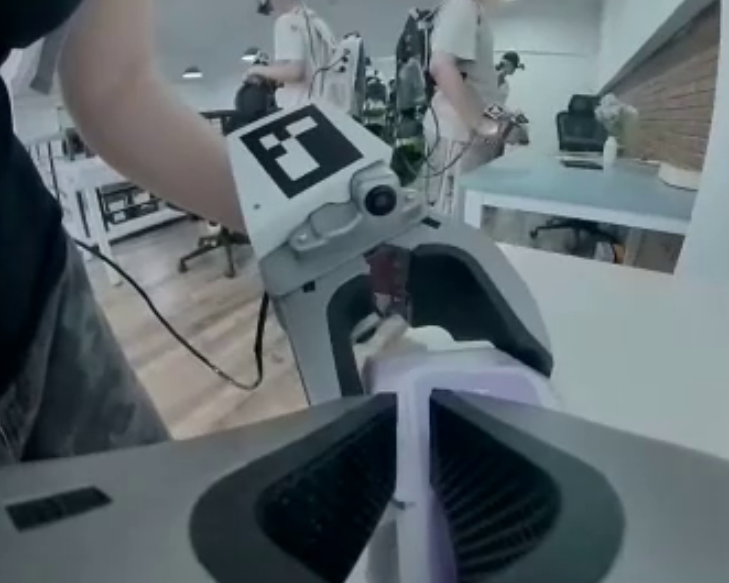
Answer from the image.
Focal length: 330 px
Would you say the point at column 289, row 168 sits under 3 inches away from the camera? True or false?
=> False.
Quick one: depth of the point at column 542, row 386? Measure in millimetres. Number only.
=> 136
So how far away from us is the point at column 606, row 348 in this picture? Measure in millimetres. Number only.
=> 230
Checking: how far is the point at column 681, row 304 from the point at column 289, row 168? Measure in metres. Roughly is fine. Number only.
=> 0.39
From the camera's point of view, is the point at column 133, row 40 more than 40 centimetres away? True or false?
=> False.
